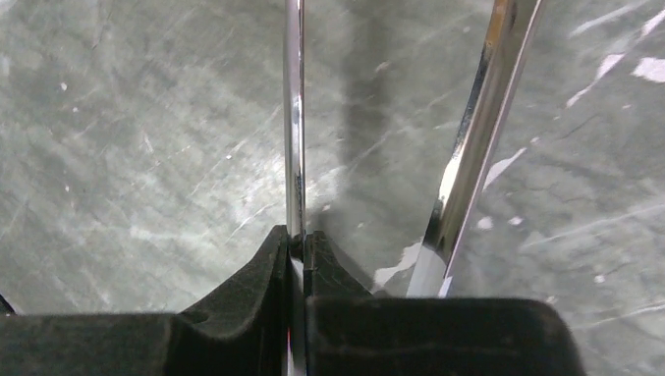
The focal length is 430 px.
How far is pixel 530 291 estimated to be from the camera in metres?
0.135

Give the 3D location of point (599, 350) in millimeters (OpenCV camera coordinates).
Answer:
(81, 50, 132)

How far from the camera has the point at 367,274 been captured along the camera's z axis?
5.91 inches

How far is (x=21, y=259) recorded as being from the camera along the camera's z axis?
20.3 cm

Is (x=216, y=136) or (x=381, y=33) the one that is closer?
(x=381, y=33)

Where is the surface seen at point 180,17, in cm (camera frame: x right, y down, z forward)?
(-5.6, -6.3, 15.4)

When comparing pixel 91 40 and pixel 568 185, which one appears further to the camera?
pixel 91 40

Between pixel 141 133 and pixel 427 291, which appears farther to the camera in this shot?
pixel 141 133

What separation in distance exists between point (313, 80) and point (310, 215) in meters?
0.047

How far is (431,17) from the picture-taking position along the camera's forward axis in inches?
5.08

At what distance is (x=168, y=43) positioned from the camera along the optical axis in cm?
15.7

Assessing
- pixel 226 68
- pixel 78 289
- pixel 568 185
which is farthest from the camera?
pixel 78 289

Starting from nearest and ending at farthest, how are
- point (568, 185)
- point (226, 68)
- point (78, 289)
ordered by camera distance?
1. point (568, 185)
2. point (226, 68)
3. point (78, 289)

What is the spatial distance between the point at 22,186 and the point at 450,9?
200 mm

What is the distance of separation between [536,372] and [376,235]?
0.115m

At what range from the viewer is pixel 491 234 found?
135 mm

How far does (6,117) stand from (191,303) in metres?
0.123

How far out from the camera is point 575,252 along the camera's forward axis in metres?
0.129

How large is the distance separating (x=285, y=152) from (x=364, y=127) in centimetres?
3.0

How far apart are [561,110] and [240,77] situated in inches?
4.09

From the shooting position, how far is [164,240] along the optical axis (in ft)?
0.572

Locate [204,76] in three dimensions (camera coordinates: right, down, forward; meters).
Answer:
(-0.047, -0.041, 0.155)

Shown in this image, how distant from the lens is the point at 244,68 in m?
0.150
